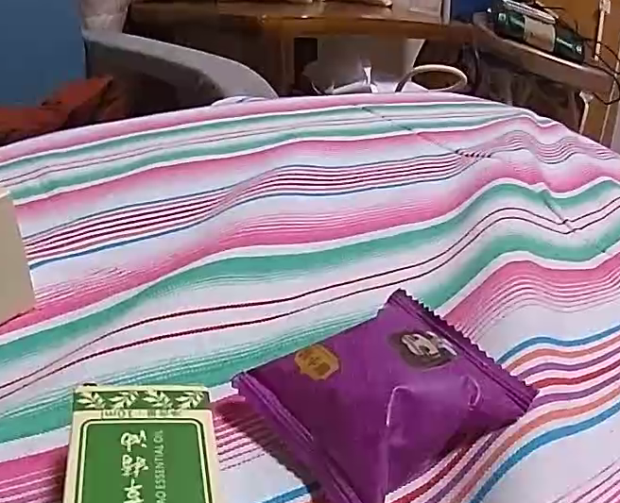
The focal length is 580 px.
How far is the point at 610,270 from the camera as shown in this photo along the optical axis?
27.6cm

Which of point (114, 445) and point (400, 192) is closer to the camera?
point (114, 445)

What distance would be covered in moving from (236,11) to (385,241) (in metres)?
0.788

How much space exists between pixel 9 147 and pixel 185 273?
0.704ft

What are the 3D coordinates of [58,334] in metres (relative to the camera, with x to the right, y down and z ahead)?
(-0.086, 0.027, 0.184)

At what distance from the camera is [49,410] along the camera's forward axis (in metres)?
0.150

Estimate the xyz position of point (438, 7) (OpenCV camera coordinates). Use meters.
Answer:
(0.407, -0.720, 1.570)

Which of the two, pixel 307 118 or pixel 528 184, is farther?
pixel 307 118

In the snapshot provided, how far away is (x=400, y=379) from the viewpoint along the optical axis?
140 mm

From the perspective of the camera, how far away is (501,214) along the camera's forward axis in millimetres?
274

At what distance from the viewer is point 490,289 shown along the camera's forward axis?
0.714ft

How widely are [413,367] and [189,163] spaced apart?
220mm

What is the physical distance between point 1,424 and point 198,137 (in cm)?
25.7

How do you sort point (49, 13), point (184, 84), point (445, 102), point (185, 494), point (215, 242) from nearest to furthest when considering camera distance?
point (185, 494)
point (215, 242)
point (445, 102)
point (184, 84)
point (49, 13)

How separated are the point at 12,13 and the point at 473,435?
36.64 inches

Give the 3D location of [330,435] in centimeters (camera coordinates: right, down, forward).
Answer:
(0.6, 4.4, 13.7)

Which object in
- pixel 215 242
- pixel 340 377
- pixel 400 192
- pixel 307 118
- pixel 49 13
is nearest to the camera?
pixel 340 377

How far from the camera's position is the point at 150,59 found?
0.717 metres

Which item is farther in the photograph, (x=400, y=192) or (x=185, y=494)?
(x=400, y=192)

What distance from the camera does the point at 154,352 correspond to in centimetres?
17.8

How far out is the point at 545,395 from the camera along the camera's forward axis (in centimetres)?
16.4

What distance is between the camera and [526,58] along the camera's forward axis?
146.5 centimetres
